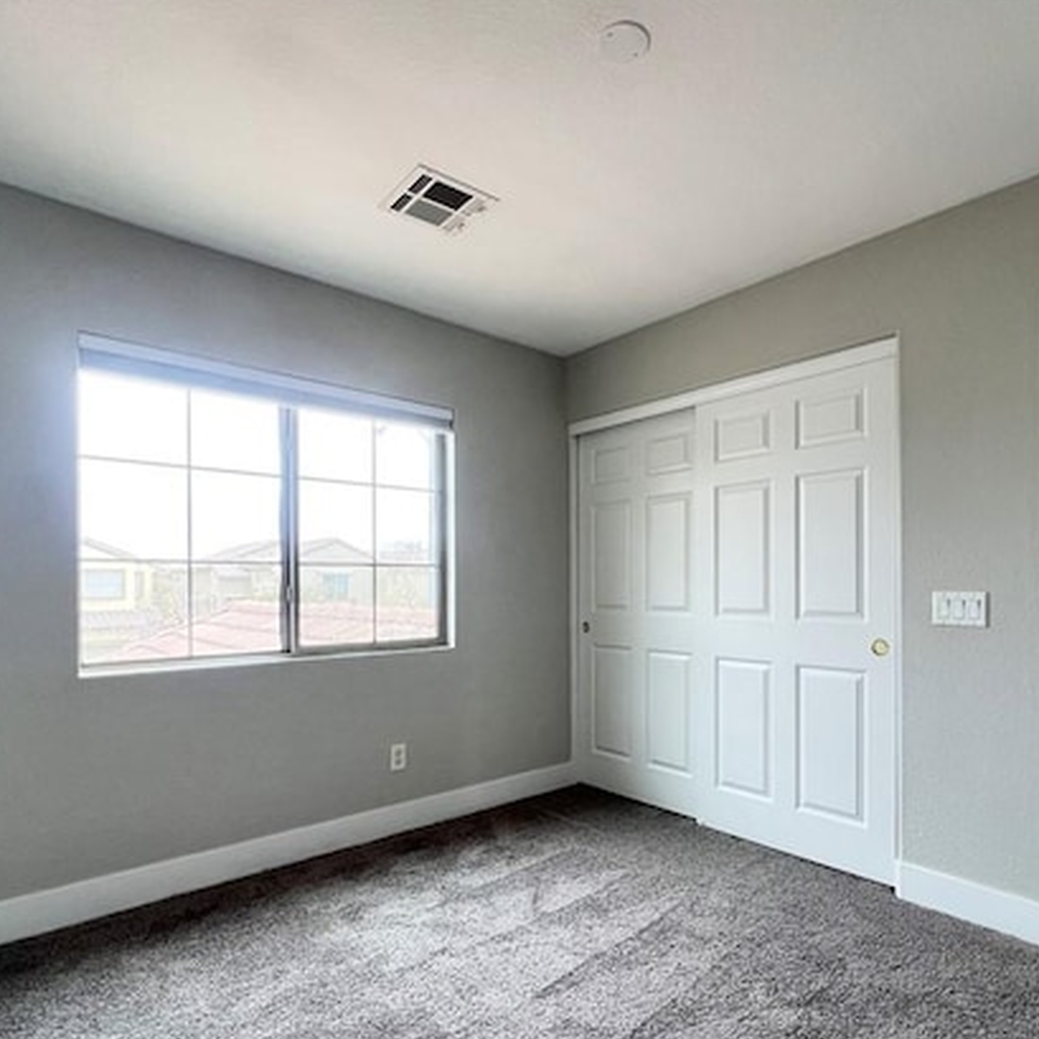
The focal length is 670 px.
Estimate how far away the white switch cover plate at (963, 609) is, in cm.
243.0
